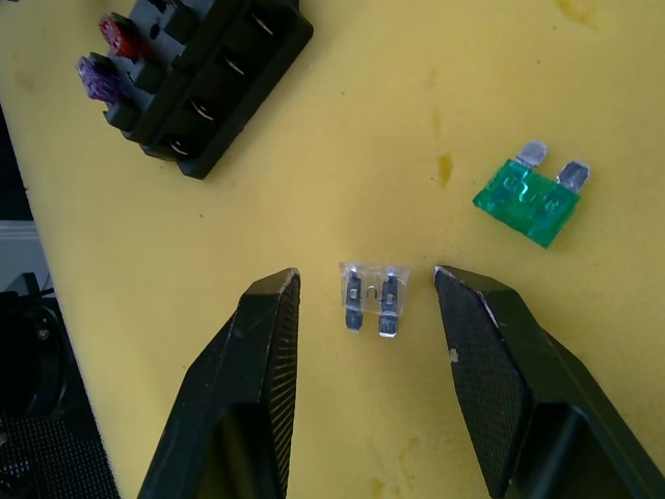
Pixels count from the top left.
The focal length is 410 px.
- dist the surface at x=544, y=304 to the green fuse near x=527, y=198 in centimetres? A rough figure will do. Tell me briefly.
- ~2 centimeters
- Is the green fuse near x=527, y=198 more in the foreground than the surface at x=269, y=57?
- Yes
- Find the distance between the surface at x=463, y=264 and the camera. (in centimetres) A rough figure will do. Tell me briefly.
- Somewhere near 10 centimeters.
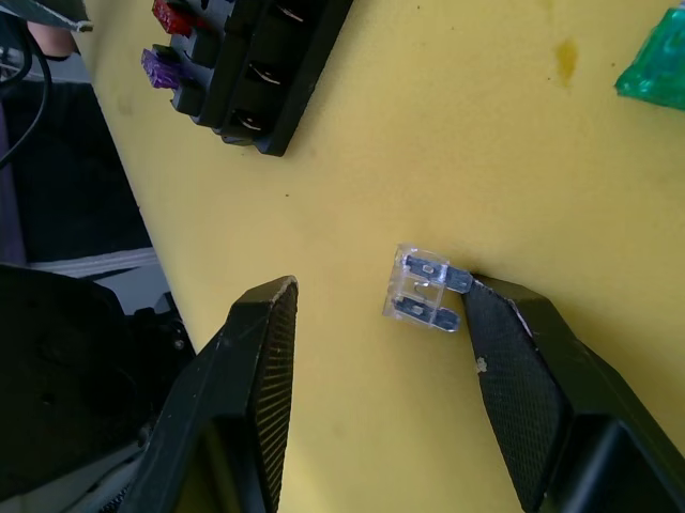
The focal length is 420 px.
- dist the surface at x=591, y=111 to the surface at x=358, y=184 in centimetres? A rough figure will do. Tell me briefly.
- ~6 centimeters
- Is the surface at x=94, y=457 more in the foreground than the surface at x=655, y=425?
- No
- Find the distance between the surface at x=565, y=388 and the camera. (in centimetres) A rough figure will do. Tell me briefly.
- Somewhere near 6 centimeters.
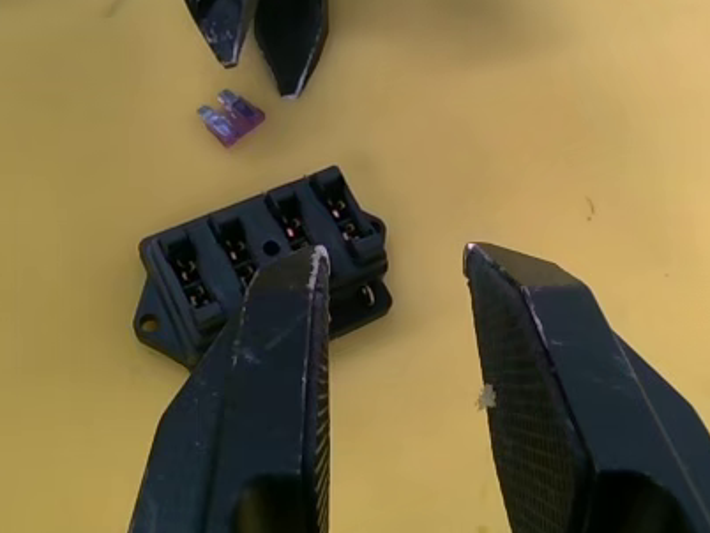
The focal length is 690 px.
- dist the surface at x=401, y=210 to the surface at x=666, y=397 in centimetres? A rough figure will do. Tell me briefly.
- ~17 centimeters
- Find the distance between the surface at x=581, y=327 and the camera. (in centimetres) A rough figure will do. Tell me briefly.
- Somewhere near 7 centimeters.
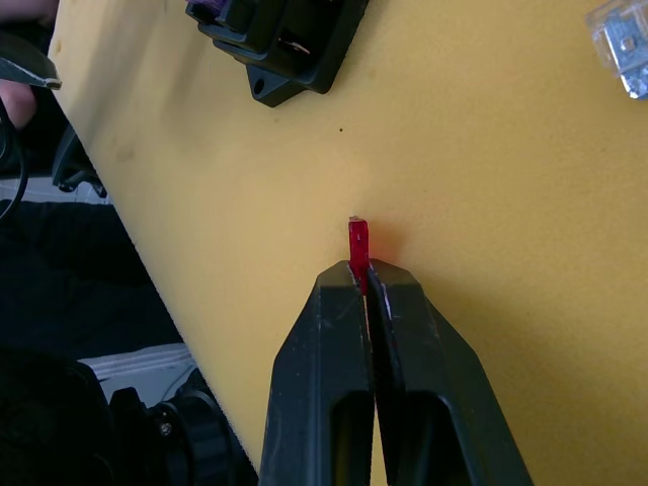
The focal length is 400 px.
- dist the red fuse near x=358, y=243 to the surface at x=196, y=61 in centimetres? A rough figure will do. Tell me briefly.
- ~14 centimeters
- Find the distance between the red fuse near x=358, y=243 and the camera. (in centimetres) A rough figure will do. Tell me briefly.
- Somewhere near 10 centimeters.
